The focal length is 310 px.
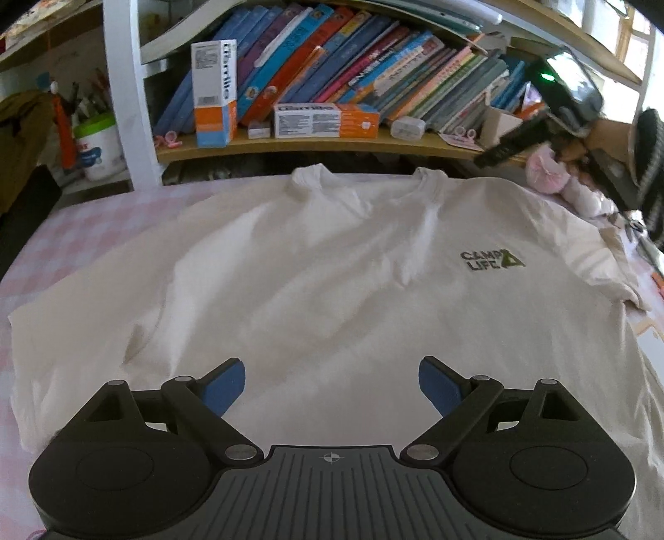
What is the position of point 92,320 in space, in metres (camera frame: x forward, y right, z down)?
(0.205, -0.204, 0.029)

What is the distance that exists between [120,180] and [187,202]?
19.0 centimetres

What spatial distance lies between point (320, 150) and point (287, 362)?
302 mm

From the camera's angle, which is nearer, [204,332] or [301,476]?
[301,476]

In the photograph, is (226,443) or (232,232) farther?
(232,232)

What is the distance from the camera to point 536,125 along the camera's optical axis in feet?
0.740

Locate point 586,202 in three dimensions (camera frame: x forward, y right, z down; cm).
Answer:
(38.2, 43.1, -14.3)

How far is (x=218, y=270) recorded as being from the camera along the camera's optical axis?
9.99 inches

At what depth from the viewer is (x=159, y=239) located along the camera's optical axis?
0.920 feet

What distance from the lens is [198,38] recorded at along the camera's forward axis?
29.0 cm

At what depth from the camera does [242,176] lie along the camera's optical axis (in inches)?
17.08

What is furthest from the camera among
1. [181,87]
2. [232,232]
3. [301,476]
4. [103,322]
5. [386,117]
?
[386,117]

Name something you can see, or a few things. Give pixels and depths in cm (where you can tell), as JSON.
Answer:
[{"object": "wooden bookshelf", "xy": [332, 146], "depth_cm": 38.7}, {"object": "white tub", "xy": [98, 148], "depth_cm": 33.5}, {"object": "dark bag", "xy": [21, 137]}, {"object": "cream T-shirt", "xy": [316, 266], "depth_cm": 26.4}]

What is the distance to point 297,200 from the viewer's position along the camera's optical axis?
1.076 feet

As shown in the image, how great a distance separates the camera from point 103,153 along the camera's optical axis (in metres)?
0.346

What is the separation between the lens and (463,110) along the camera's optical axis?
0.428m

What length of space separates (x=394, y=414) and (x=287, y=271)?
0.144 meters

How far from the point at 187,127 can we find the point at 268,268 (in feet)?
0.963
